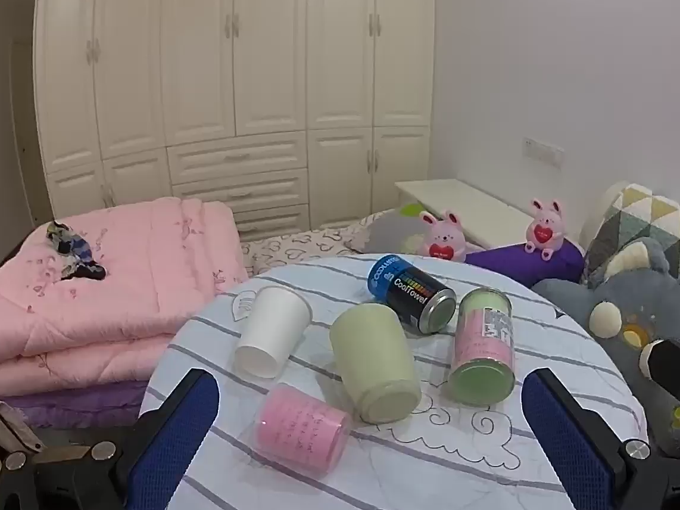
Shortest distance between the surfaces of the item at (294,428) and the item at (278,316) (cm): 6.6 centimetres
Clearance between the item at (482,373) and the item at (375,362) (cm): 3.7 centimetres
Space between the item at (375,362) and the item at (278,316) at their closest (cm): 4.2 centimetres
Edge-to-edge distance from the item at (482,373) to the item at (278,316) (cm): 15.9 centimetres
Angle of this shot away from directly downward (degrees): 64 degrees
